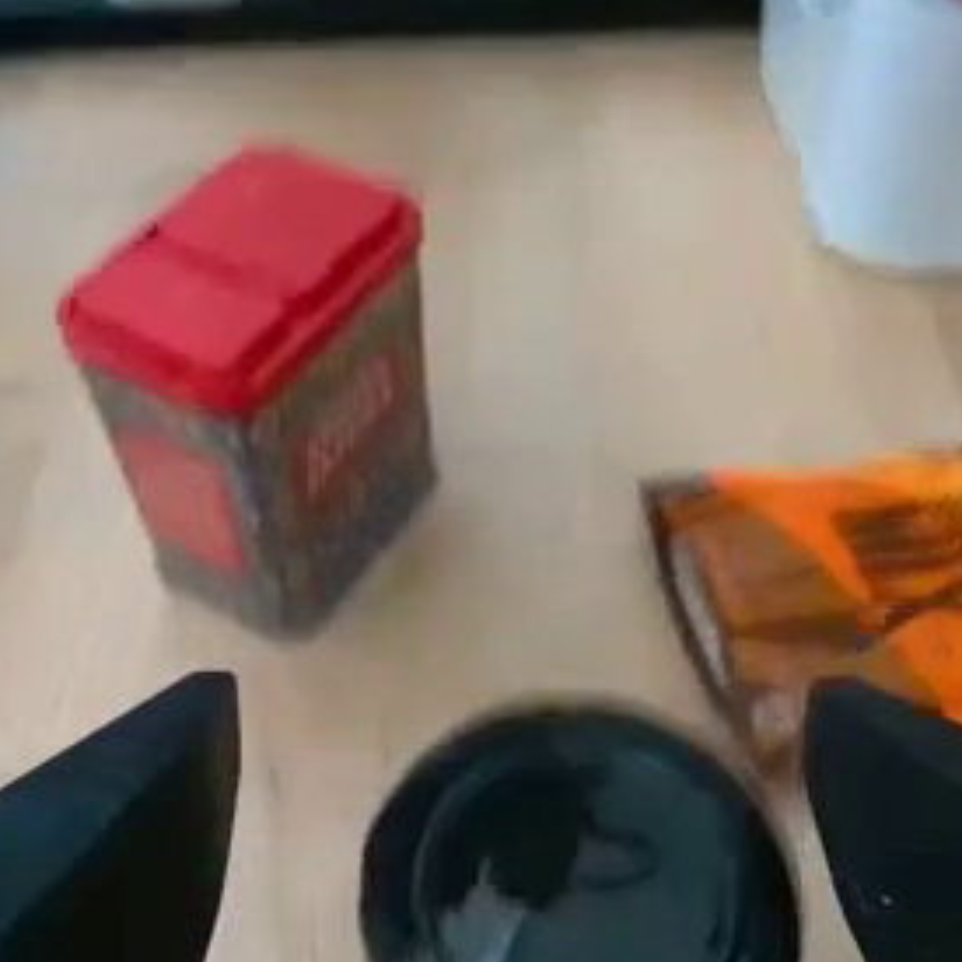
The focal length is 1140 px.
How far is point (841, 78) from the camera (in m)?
0.284
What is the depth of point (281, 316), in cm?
20.1
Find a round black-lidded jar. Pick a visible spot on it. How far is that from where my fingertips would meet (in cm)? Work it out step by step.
Where the fingertips would meet: at (523, 744), depth ≈ 11.0 cm
Round black-lidded jar: at (582, 914), depth ≈ 11.0 cm
Forward = object depth − fingertip depth = 11.0 − 11.0 = 0.0 cm
Right of the fingertips ≈ 0.6 cm
Down from the fingertips ≈ 1.7 cm
Distance = √(forward² + right² + down²) = √(0.0² + 0.6² + 1.7²) = 1.8 cm
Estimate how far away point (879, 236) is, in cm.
30.4
